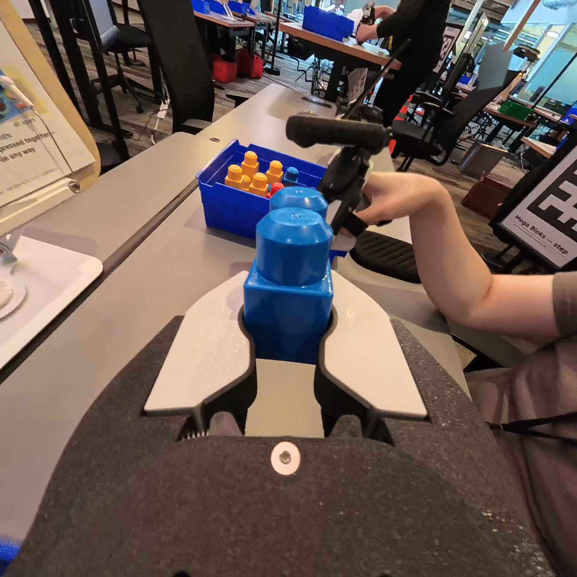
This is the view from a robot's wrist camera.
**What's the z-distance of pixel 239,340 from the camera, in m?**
0.082 metres.

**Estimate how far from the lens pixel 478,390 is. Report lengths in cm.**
42.9 centimetres.

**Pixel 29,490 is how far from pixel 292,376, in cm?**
26.3 centimetres.

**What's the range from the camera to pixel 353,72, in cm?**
229.1 centimetres.

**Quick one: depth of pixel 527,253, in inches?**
28.0 inches.

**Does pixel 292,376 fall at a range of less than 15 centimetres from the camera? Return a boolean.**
False

